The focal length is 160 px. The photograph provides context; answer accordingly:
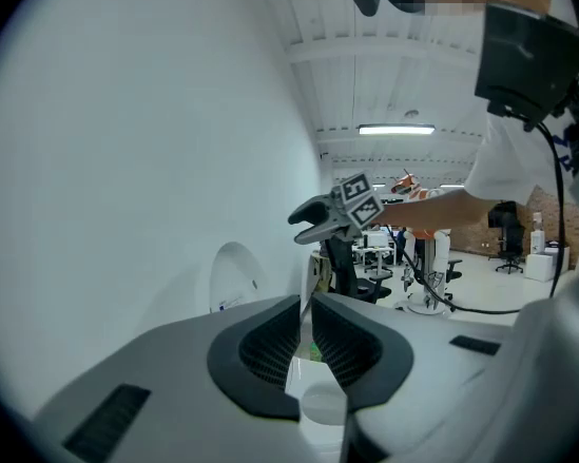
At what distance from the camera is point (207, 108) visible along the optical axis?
1.450ft

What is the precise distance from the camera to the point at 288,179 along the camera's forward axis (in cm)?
129.8

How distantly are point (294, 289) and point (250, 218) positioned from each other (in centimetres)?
95.4

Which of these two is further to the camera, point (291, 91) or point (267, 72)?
point (291, 91)

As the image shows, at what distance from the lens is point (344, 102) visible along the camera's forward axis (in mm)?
1778

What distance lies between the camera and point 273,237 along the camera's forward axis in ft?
3.406

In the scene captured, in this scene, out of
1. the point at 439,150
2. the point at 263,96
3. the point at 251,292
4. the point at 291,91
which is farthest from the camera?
the point at 439,150

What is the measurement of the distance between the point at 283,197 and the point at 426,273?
4.586 ft

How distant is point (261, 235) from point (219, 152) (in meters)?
0.473

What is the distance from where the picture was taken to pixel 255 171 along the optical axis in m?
0.802

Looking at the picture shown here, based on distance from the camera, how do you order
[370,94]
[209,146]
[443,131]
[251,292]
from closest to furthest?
[209,146] < [251,292] < [370,94] < [443,131]

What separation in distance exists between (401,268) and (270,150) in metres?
3.813

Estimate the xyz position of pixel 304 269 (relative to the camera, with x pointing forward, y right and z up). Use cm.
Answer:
(180.3, 16.5, -43.6)

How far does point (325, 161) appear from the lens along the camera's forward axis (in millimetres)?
3446

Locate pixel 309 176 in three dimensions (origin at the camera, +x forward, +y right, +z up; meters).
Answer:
(2.112, 0.271, 0.760)

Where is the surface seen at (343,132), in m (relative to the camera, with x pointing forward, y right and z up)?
(2.428, 0.938, 1.767)

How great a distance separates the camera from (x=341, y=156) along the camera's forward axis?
137.91 inches

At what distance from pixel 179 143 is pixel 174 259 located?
12.89 inches

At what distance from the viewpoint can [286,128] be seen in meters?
1.208

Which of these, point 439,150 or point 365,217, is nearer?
point 365,217

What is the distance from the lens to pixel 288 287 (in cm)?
130.1

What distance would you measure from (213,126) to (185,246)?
16.84 inches

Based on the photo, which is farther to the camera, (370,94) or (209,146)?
(370,94)
